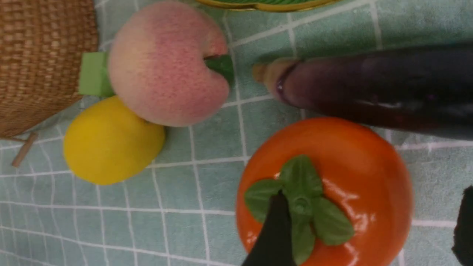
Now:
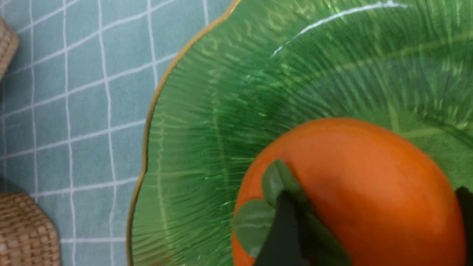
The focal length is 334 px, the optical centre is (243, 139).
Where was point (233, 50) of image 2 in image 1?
out of view
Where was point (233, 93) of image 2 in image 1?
out of view
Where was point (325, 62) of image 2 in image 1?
out of view
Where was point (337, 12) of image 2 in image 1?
out of view
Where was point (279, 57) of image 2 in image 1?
out of view
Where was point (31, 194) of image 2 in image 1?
out of view
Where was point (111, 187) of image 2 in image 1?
out of view
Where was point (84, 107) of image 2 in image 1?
out of view
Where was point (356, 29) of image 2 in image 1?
out of view
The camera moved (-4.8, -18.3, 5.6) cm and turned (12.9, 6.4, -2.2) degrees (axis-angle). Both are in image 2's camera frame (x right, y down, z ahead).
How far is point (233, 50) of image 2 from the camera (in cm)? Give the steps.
Match in image 1: out of view, so can't triangulate
Depth ≈ 16.9 cm
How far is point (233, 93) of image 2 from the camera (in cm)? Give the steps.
Match in image 1: out of view, so can't triangulate
Depth ≈ 18.5 cm
